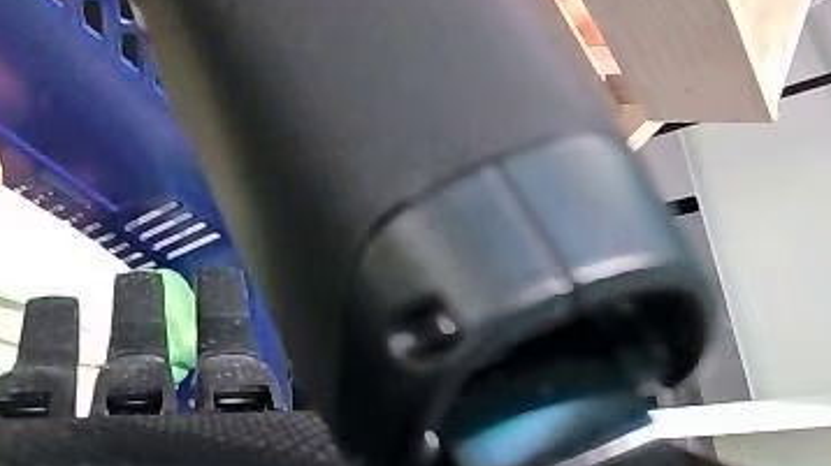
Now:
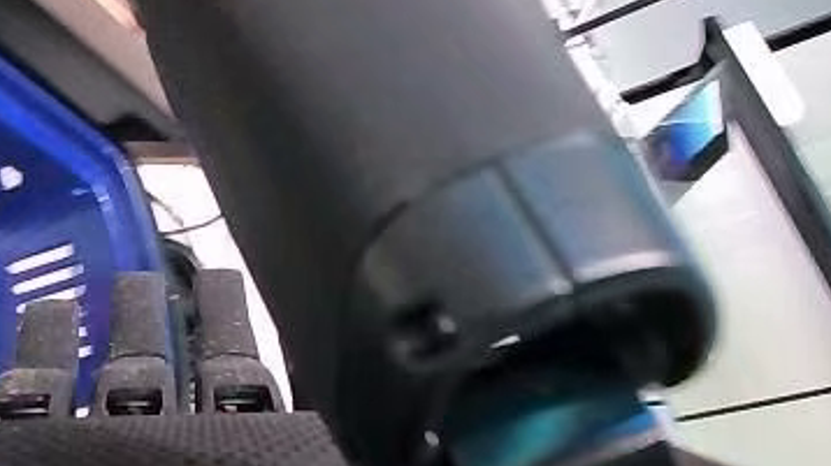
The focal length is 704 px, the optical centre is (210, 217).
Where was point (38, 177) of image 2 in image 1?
hidden
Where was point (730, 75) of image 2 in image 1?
out of view
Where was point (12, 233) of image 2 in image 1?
hidden
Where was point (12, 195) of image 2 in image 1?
hidden
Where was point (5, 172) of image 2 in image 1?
hidden
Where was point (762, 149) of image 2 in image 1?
out of view
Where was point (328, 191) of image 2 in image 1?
on the gripper
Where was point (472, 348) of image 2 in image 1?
on the gripper
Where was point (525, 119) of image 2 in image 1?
on the gripper
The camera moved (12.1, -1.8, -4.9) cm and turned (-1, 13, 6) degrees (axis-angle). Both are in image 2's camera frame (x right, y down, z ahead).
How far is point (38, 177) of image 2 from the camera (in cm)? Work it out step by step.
Match in image 1: hidden, so can't triangulate
Depth: about 50.4 cm
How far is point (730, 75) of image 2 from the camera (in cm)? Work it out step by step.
Match in image 1: out of view, so can't triangulate
Depth: about 164.4 cm
